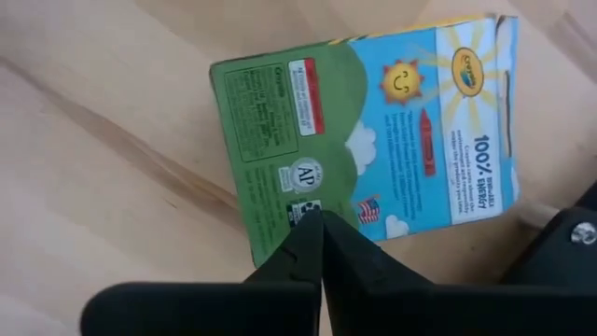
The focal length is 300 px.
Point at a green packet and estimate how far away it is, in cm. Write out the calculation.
Pixel: (366, 117)
Edge pixels: (231, 165), (511, 107)
Apparent span = sqrt((511 - 231)^2 + (165 - 107)^2) = 286 px
Real span: about 9.9 cm
Depth = focal length * real span / apparent span = 300 * 9.9 / 286 = 10.4 cm
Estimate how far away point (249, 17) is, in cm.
11.9
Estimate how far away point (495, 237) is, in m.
0.143
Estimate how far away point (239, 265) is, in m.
0.139
